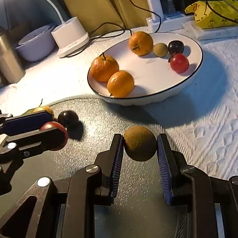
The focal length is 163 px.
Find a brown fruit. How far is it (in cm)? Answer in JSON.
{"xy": [140, 143], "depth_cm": 11.2}
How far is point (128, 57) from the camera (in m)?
0.295
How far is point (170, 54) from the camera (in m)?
0.269
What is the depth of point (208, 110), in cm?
17.6
